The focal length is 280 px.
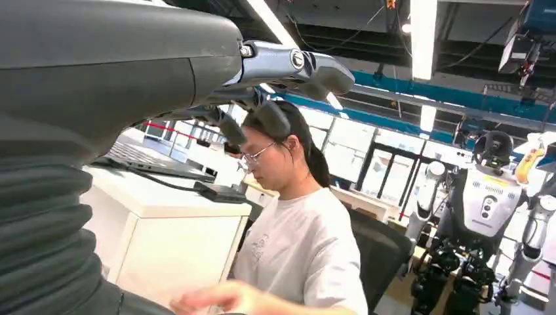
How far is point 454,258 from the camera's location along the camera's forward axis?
146.6cm

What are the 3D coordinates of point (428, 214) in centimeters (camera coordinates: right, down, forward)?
(79.5, 30.4, 152.1)

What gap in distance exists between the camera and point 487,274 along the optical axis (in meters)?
1.399

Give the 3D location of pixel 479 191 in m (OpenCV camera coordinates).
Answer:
(0.990, 0.162, 1.397)

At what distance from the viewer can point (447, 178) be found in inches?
59.79

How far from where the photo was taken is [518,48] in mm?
1387

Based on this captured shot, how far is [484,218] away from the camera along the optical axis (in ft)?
4.509

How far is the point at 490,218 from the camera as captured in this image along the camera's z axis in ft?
4.477

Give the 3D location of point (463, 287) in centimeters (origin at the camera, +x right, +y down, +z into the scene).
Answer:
(92.7, 65.7, 142.5)

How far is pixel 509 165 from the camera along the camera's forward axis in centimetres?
141.0

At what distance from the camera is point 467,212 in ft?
4.599

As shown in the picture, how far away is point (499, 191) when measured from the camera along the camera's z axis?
1.368 m
